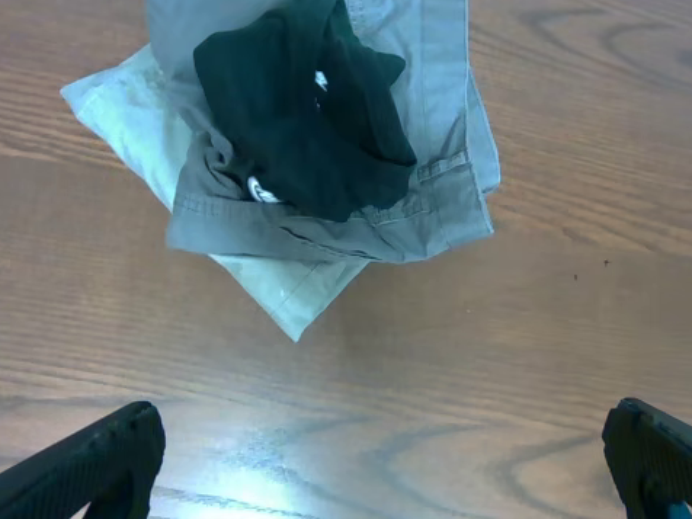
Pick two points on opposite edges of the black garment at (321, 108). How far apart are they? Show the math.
Physical span ≈ 12.8 cm
Edge pixels: (229, 138), (391, 86)
Span in the image = √((391 − 229)² + (138 − 86)²) = 170 px
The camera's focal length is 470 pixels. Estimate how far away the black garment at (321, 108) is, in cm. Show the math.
Depth = focal length × physical span ÷ span in the image = 470 × 12.8 ÷ 170 = 35.4 cm
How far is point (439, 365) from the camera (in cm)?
41.5
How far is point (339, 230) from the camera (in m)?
0.36
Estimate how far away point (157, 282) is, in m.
0.39
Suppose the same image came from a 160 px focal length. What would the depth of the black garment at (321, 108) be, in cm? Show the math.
Depth = focal length × physical span ÷ span in the image = 160 × 12.8 ÷ 170 = 12.0 cm
